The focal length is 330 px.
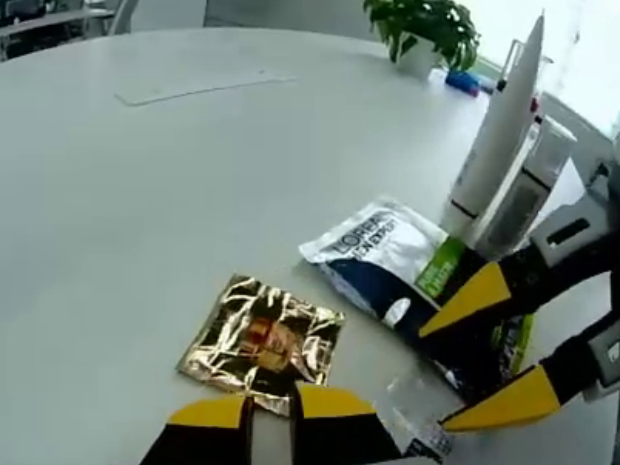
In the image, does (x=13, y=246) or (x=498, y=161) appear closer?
(x=13, y=246)

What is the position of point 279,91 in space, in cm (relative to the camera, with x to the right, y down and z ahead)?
(-3.8, -19.8, 43.1)

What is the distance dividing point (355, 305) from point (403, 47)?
91.9cm

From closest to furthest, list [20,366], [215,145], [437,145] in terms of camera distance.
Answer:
[20,366], [215,145], [437,145]

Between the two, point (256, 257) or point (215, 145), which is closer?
point (256, 257)

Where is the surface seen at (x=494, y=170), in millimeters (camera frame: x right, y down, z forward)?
(130, -42, 200)

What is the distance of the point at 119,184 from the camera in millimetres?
207

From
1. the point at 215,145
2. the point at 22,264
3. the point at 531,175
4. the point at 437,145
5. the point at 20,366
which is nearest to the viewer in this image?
the point at 20,366

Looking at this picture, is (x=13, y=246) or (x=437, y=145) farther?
(x=437, y=145)

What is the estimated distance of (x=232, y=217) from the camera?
208 mm

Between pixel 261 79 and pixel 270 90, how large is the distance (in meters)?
0.054

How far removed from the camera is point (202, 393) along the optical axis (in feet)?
0.398

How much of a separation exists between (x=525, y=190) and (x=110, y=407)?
0.896 feet

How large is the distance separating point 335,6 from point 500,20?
1.369 metres

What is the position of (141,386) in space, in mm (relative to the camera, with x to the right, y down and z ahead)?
(-69, 66, 114)

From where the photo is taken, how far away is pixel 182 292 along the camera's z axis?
0.156 meters

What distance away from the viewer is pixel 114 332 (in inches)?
5.05

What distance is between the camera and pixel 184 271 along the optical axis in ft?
0.547

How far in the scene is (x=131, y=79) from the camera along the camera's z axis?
384 mm

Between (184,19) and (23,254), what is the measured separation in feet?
9.835

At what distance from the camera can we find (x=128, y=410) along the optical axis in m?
0.104

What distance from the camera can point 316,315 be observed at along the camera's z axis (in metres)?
0.167

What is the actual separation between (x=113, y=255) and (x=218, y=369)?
91 millimetres
